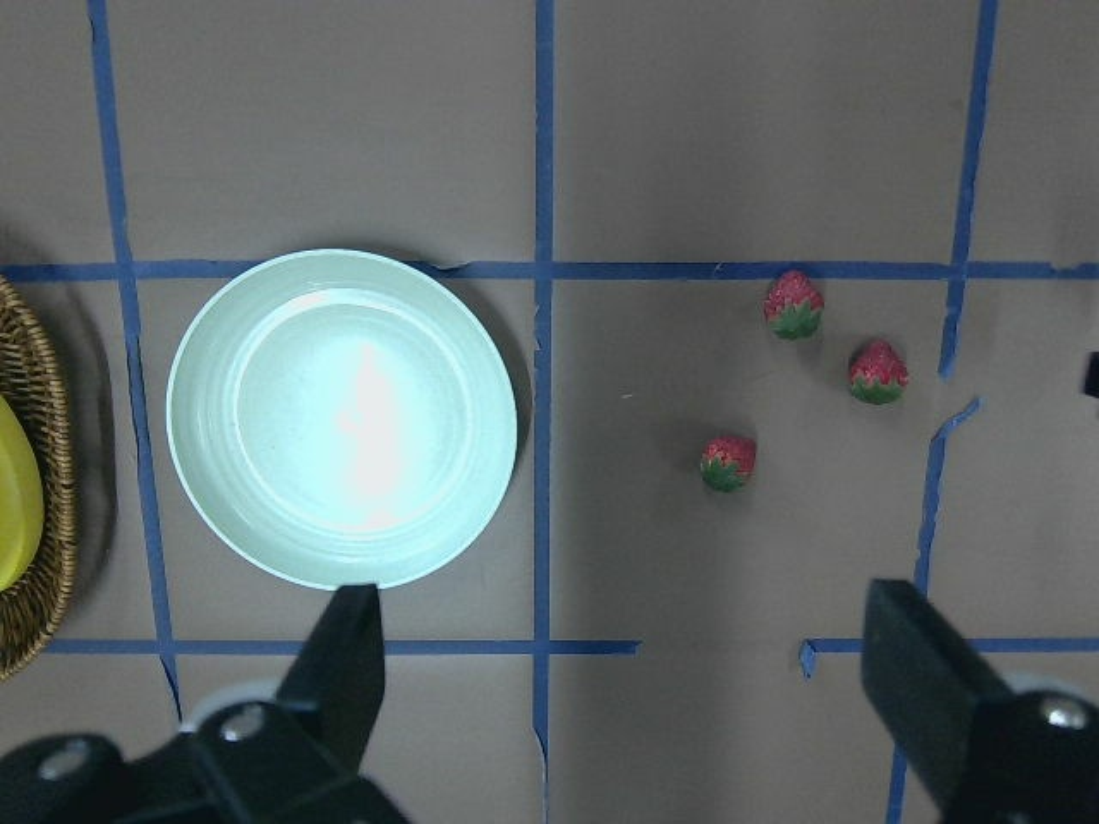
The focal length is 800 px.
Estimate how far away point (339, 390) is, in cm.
46.2
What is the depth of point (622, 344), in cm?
46.4
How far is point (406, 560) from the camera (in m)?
0.474
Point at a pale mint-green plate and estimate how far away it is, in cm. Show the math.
Pixel: (340, 402)
Endpoints: (167, 419), (514, 419)
Size in pixels = 514 - 167 = 347 px
Real size ≈ 19.4 cm
Distance = focal length * real size / size in pixels = 800 * 19.4 / 347 = 44.7 cm
